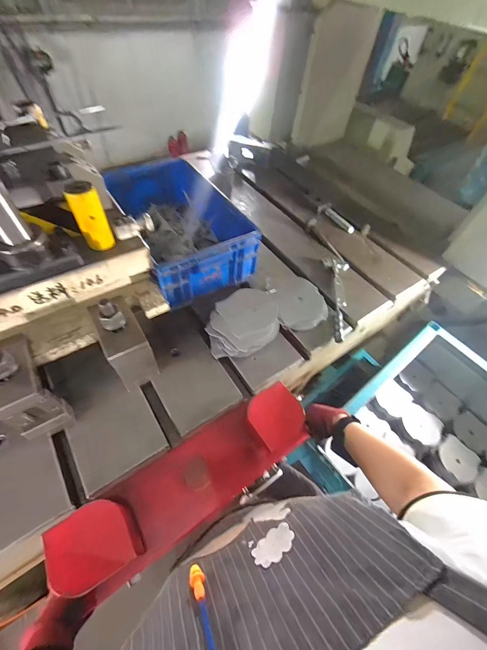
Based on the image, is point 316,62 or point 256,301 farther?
point 316,62

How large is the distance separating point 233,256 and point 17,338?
1.705 feet

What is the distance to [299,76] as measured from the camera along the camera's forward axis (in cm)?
141.7

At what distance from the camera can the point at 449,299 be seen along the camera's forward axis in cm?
121.8

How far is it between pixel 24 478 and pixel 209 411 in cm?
43.4

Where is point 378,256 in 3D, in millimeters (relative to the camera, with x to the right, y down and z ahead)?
(524, -266, 1059)

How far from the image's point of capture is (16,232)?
1.526 feet

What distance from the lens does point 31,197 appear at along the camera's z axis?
1.654ft

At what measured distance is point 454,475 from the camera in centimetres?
101.0

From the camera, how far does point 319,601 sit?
0.203 metres

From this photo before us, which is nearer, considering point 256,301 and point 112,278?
point 112,278

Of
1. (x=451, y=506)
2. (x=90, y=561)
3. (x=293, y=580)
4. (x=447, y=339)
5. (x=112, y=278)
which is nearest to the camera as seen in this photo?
(x=293, y=580)

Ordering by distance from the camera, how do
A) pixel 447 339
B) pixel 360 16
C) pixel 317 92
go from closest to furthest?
1. pixel 447 339
2. pixel 360 16
3. pixel 317 92

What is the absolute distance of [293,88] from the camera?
146.6cm

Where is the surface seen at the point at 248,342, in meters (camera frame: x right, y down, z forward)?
(0.012, 0.043, 0.669)

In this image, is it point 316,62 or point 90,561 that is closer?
point 90,561

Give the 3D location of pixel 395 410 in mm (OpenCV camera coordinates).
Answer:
(631, 352, 1128)

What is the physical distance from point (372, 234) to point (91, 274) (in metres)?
1.050

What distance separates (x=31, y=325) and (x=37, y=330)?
1.5 centimetres

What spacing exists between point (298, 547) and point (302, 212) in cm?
113.7

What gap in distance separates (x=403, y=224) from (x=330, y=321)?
103.6 centimetres

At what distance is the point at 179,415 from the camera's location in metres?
0.632

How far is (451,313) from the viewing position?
128.3cm
